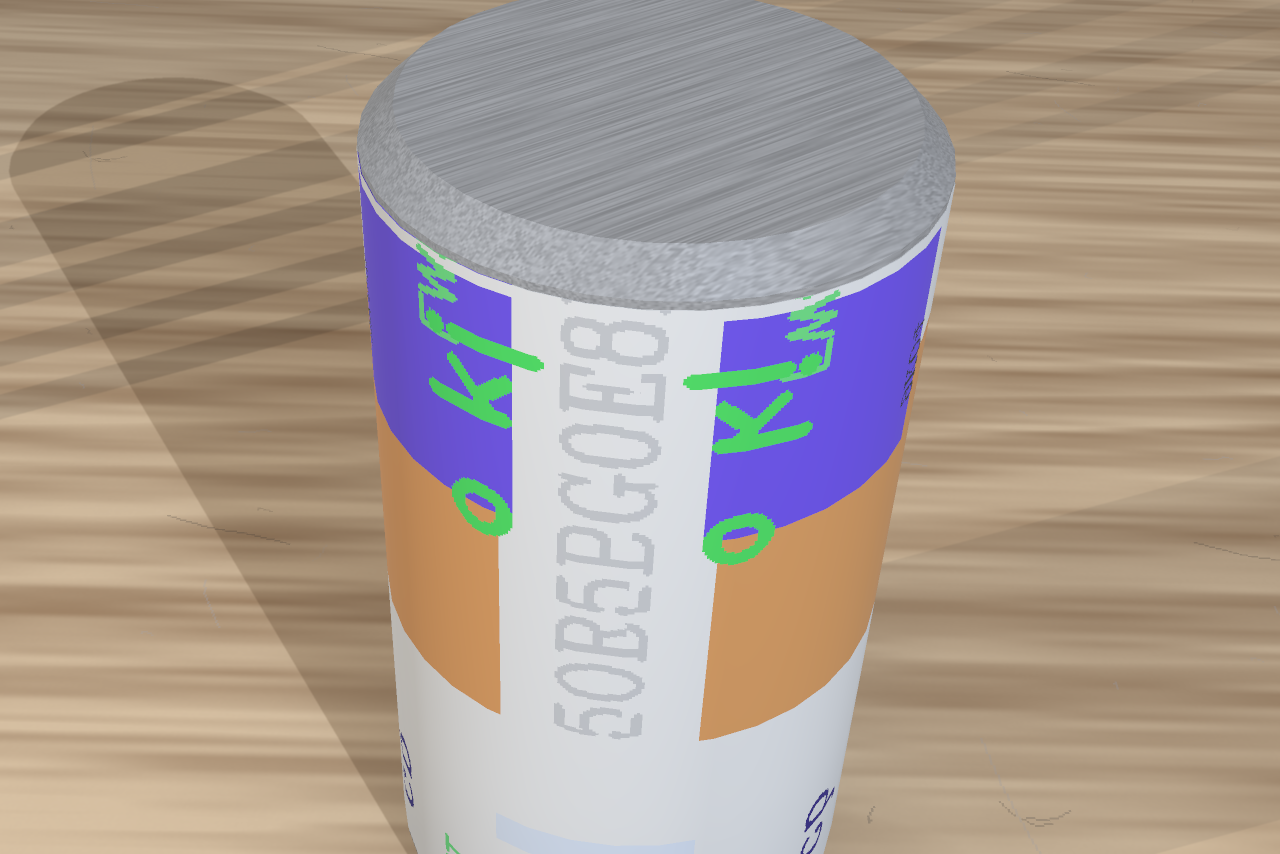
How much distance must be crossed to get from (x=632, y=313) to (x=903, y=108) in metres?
0.04

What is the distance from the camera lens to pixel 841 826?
25.3 centimetres

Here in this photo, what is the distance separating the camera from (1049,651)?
28.4 cm

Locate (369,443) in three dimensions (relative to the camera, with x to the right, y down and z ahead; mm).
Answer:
(-53, 3, 319)

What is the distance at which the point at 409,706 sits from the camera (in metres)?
0.22

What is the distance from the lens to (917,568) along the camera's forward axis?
29.9 centimetres

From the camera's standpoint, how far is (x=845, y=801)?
0.843 ft

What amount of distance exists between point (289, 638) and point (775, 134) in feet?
0.48

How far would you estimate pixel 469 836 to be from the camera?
219 mm

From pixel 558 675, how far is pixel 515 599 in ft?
0.04

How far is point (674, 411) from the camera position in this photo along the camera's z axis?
0.536ft

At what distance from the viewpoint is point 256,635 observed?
0.28 meters

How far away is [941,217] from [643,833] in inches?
3.46

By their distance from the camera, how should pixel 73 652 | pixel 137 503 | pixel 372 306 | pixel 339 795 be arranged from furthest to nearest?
pixel 137 503, pixel 73 652, pixel 339 795, pixel 372 306

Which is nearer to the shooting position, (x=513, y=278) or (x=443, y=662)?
(x=513, y=278)

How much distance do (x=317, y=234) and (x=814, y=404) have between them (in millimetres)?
231

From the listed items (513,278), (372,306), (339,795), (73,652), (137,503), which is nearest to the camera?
(513,278)

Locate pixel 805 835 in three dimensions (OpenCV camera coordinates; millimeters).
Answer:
(23, 57, 227)

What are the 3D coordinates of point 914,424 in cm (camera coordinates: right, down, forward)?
(5.6, -0.1, 33.2)

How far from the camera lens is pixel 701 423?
165mm

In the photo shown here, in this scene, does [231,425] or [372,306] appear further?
[231,425]

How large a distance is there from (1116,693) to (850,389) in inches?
5.16

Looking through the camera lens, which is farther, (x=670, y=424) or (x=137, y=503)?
(x=137, y=503)
